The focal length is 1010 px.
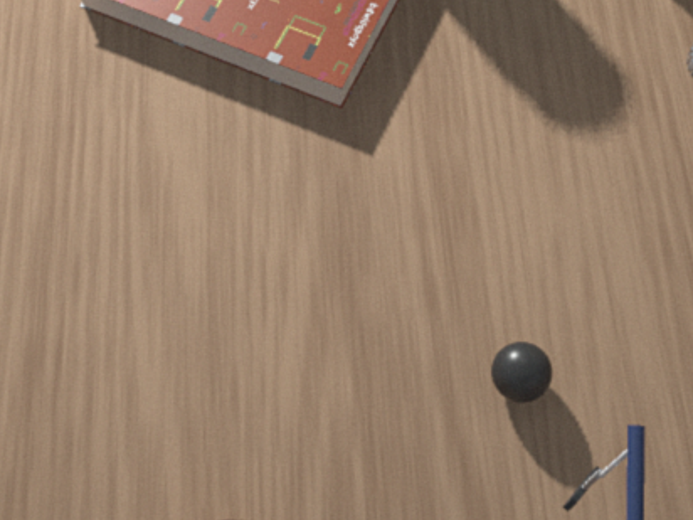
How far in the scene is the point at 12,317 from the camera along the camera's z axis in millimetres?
671

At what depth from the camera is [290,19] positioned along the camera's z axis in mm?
731

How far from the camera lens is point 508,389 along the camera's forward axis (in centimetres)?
62.1

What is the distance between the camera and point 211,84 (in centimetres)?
74.1

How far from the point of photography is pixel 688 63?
0.745 meters

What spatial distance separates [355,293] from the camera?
2.219 ft

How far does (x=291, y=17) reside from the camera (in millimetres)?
731

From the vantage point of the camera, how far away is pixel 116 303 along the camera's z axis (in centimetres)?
67.4
